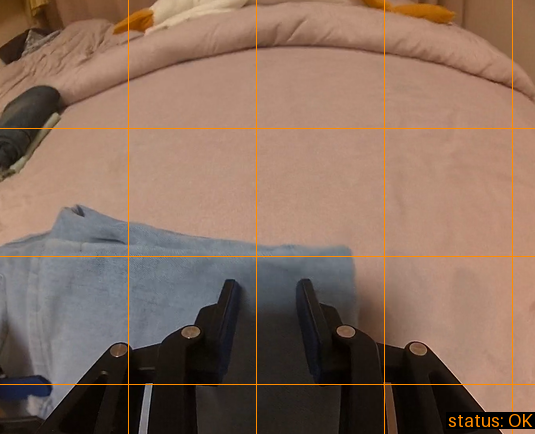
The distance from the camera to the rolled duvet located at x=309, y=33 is 29cm.
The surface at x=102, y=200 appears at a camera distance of 19cm.
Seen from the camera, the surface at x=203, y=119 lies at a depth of 24cm.
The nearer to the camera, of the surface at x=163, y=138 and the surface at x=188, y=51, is the surface at x=163, y=138.
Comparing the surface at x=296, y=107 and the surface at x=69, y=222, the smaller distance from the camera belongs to the surface at x=69, y=222.
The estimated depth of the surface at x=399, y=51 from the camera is 28cm.
